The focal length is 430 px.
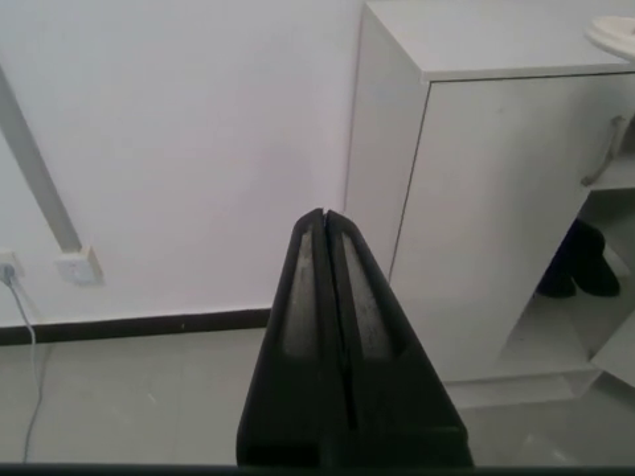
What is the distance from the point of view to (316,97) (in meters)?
0.73

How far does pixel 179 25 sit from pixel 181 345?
2.425ft

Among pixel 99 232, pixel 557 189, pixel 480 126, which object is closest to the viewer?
pixel 480 126

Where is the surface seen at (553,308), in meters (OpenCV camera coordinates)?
(0.535, 0.162, 1.020)

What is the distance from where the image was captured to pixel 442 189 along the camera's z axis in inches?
20.68

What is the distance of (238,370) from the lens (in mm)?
1023

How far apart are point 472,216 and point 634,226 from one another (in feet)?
1.47

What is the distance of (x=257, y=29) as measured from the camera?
2.136ft

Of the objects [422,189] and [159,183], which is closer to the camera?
[422,189]

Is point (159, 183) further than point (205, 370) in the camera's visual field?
No

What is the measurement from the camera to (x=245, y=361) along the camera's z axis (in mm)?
1038

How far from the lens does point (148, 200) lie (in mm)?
820

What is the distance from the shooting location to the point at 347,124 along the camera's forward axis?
0.78 metres

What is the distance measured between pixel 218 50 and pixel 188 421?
0.76 m

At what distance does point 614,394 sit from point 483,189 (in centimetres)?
81.6

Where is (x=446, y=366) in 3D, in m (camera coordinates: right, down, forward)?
(0.242, 0.245, 0.834)

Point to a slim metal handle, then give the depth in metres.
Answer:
[610, 155], 0.523 metres

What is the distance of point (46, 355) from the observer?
102.6 centimetres
